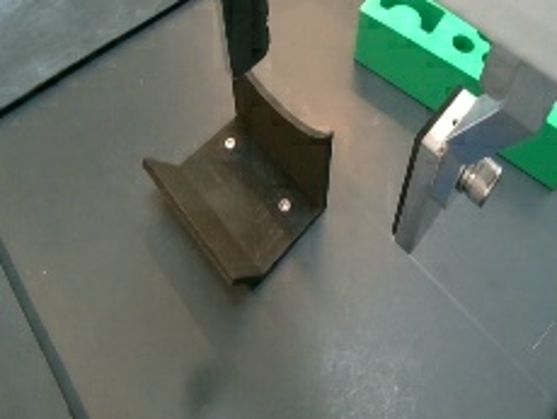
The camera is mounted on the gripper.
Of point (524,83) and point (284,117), point (284,117) is lower.
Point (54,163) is 0.0 cm above the work surface.
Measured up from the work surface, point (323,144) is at 6.6 cm.
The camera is 28.5 cm above the work surface.
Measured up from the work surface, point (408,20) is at 5.0 cm.
